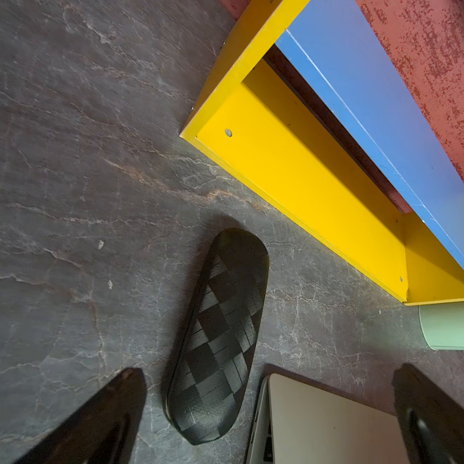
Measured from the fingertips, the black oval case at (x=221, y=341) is 11.5 centimeters away.
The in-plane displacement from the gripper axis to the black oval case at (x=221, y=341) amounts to 3.6 centimeters left and 7.3 centimeters down.
